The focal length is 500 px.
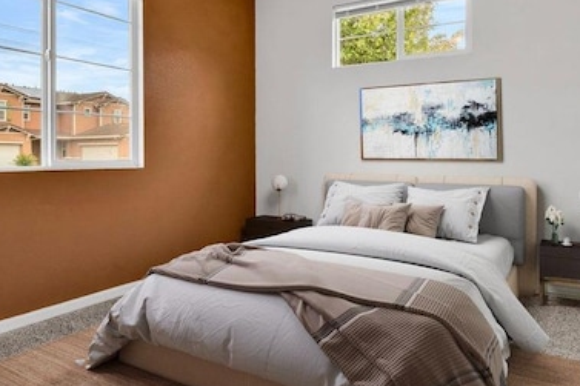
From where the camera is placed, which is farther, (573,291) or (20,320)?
(573,291)

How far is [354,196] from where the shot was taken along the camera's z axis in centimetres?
420

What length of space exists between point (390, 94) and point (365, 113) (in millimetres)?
274

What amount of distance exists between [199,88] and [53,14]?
154 cm

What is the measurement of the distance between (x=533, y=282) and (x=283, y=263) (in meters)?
2.42

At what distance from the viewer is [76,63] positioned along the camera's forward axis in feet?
11.2

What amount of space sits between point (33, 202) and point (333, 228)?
6.66 ft

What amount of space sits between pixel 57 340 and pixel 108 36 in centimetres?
221

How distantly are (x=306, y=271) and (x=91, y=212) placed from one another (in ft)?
6.16

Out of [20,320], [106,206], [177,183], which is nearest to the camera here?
[20,320]

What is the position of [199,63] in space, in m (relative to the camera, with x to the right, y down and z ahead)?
(-0.84, -1.19, 4.50)

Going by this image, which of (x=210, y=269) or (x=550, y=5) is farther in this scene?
(x=550, y=5)

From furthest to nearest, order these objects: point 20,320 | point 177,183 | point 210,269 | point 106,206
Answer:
point 177,183
point 106,206
point 20,320
point 210,269

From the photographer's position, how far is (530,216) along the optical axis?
13.4 feet

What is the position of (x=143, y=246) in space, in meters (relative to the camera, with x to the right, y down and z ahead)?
(-1.20, 0.44, 4.03)

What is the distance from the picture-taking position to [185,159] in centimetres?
441

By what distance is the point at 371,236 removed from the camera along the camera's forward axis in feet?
10.8

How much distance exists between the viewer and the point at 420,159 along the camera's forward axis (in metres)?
4.51

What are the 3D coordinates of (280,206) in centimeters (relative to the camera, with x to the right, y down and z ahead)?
(-11, 13, 525)

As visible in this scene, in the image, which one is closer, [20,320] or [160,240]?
[20,320]

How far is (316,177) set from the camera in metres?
5.02

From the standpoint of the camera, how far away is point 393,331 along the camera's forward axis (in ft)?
6.31

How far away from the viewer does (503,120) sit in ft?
13.8
